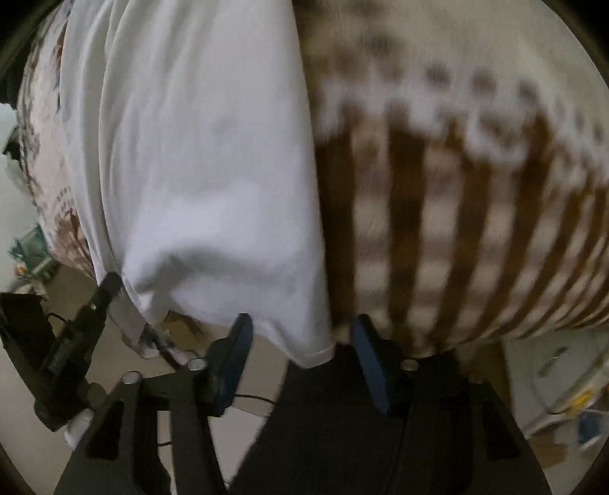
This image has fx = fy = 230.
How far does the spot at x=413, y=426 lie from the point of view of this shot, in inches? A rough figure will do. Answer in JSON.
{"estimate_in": 2}

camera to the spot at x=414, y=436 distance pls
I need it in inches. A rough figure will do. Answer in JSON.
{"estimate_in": 2}

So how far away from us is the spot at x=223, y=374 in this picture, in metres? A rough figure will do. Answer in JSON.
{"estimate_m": 0.08}

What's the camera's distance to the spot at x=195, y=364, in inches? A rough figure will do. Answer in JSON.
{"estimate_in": 3}

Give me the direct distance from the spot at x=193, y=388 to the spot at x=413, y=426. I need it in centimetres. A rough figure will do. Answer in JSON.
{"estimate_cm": 7}

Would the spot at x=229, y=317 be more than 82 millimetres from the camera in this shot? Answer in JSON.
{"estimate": true}

